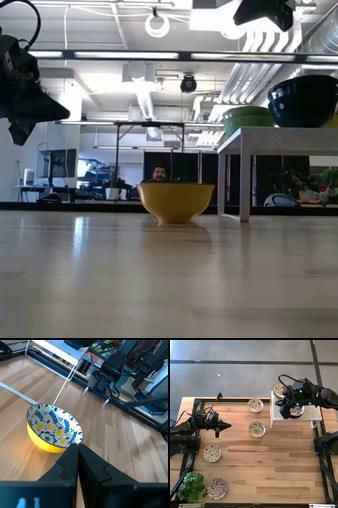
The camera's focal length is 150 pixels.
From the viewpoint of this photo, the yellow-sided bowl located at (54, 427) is 34.4 centimeters away.
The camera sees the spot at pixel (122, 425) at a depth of 60.9 centimeters.
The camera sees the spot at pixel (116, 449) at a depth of 45.0 centimeters.
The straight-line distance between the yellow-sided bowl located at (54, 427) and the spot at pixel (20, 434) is 8.0 centimeters.
